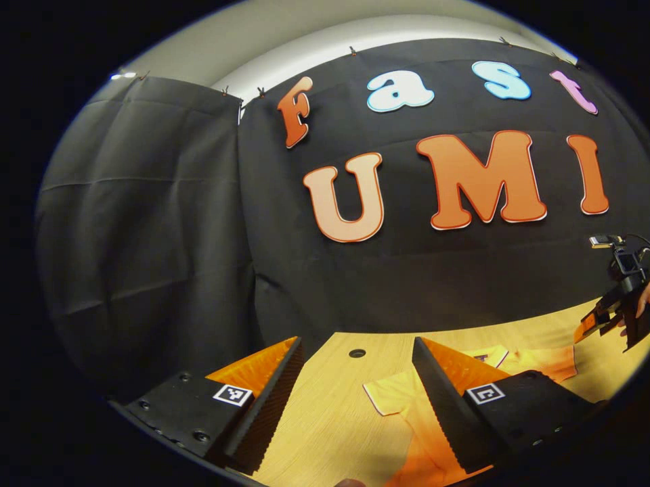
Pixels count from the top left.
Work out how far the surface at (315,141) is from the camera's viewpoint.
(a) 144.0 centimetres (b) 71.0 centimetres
(b)
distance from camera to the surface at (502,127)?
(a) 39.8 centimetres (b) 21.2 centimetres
(a)
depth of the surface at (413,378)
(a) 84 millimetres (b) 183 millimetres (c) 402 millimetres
(c)
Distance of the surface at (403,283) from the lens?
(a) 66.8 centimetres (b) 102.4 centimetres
(a)
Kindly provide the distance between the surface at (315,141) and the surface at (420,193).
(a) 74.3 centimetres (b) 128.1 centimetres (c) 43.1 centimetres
(c)
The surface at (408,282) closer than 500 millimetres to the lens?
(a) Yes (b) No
(b)
